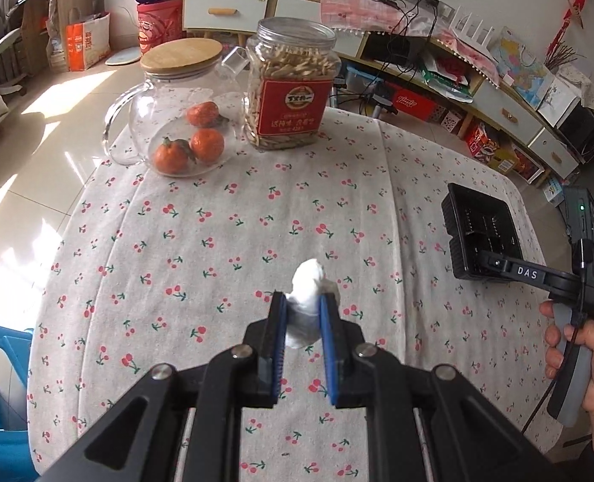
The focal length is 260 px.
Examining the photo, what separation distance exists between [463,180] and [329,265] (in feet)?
1.01

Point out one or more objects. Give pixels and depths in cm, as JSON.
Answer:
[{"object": "cloth", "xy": [212, 241], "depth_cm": 23.5}, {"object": "tissue", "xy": [307, 309], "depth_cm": 11.3}]

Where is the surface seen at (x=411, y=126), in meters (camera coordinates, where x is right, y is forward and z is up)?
(0.516, 1.020, 0.516)

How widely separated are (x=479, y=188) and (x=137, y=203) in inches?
20.19

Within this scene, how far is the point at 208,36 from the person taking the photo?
0.86 metres

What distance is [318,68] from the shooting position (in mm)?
229

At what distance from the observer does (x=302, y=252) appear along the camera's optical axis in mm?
247

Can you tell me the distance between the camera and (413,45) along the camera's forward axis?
2.832 ft

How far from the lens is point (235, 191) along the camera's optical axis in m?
0.27

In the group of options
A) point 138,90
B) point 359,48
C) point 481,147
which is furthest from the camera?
point 481,147

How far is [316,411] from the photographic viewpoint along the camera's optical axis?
17.9 cm

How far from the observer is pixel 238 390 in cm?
6.4

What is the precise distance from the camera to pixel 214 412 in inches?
1.97

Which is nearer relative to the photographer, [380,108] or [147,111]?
[147,111]

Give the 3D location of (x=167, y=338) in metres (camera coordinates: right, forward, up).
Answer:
(-0.106, 0.185, -0.080)

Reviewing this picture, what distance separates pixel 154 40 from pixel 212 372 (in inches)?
53.85

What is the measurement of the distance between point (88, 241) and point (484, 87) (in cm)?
136.1

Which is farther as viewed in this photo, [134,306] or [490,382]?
[490,382]
